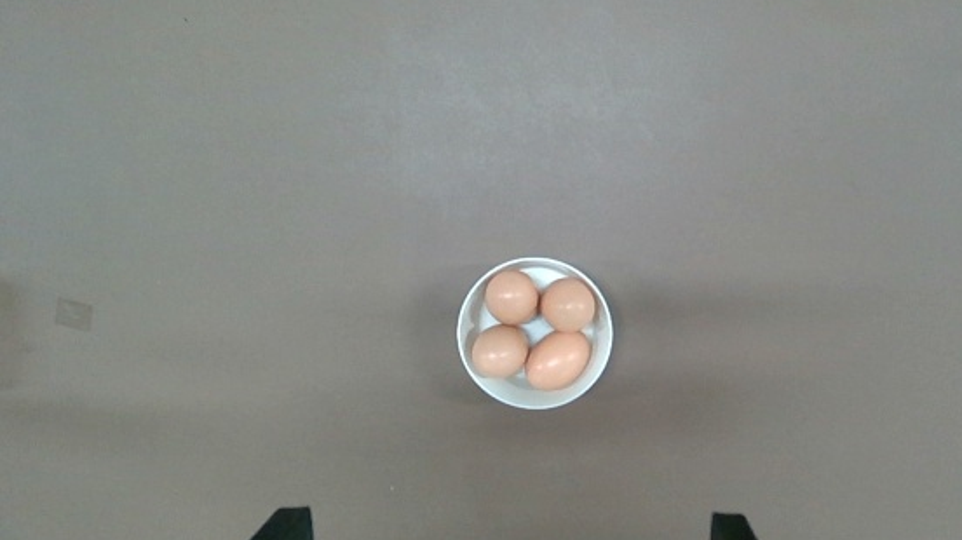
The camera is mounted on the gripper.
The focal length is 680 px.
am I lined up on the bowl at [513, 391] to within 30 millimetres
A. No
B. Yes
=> A
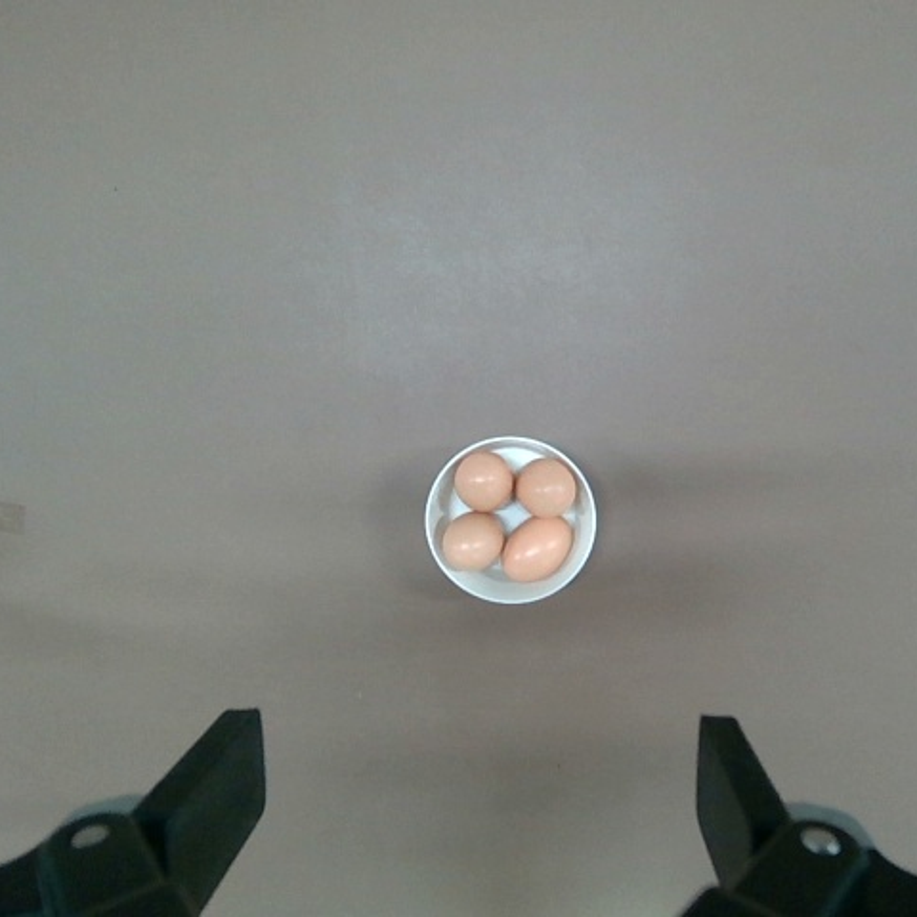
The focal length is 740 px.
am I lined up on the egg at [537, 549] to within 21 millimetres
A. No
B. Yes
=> A
